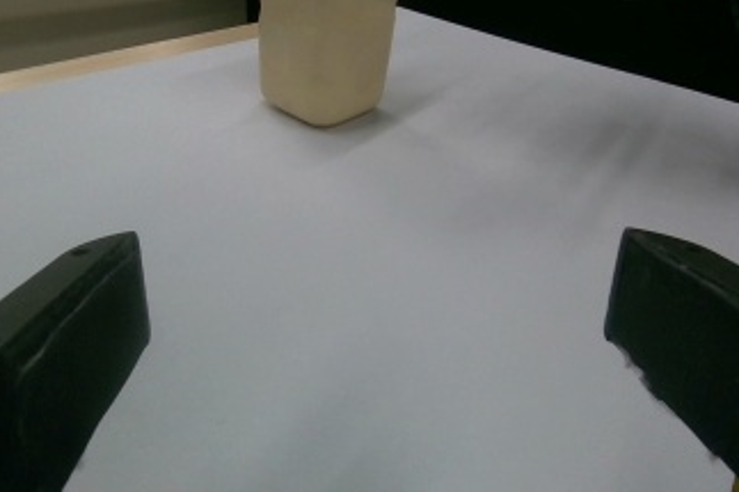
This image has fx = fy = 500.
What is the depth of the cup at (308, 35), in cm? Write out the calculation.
Actual span: about 9.9 cm
Edges: (259, 35), (392, 35)
Span in pixels = 392 - 259 = 133 px
Depth = focal length * actual span / span in pixels = 500 * 9.9 / 133 = 37.2 cm
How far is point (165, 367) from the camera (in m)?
0.202
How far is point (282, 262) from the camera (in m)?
0.260
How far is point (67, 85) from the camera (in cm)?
41.3
